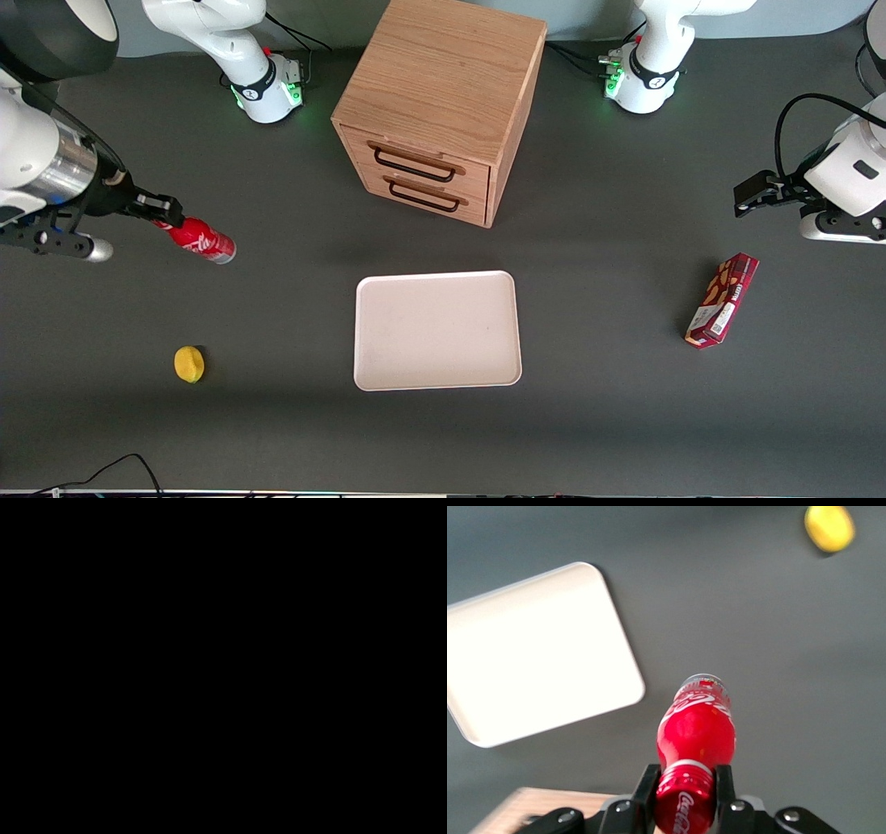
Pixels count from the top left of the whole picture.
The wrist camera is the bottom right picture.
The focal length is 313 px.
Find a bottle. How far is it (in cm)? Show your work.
Location: (696, 732)
Edges: (658, 756), (732, 758)
Apparent span = √((732 − 658)² + (758 − 756)²) = 74 px
True span ≈ 4.0 cm
Depth = focal length × true span ÷ apparent span = 313 × 4.0 ÷ 74 = 16.9 cm
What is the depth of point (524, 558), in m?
0.518
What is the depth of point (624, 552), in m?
0.512
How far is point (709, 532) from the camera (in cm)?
50.2
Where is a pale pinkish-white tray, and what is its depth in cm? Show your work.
Location: (530, 675)
Edges: (507, 586), (555, 727)
Apparent span = √((555 − 507)² + (727 − 586)²) = 149 px
True span ≈ 26.2 cm
Depth = focal length × true span ÷ apparent span = 313 × 26.2 ÷ 149 = 55.0 cm
